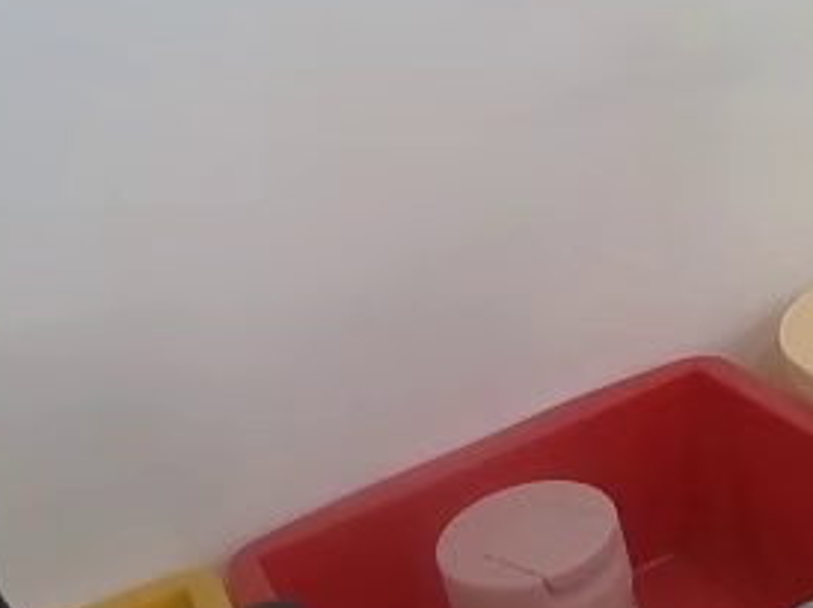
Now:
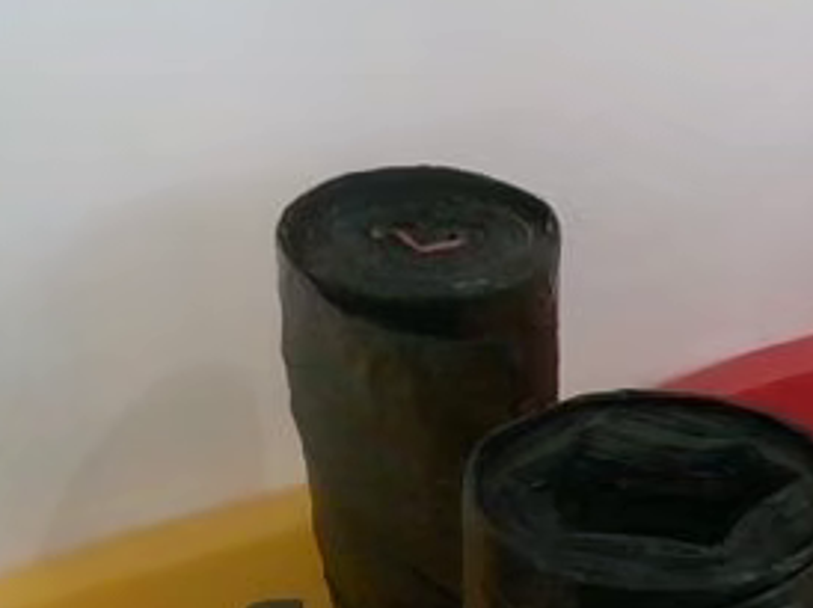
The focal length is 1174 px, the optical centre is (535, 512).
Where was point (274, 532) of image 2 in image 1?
out of view
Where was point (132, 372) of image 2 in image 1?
out of view
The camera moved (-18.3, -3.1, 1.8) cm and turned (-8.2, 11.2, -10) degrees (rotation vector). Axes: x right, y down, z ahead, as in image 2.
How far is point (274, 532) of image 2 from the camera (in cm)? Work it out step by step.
Match in image 1: out of view, so can't triangulate
Depth: about 28.5 cm
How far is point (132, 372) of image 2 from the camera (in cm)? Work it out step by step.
Match in image 1: out of view, so can't triangulate
Depth: about 25.6 cm
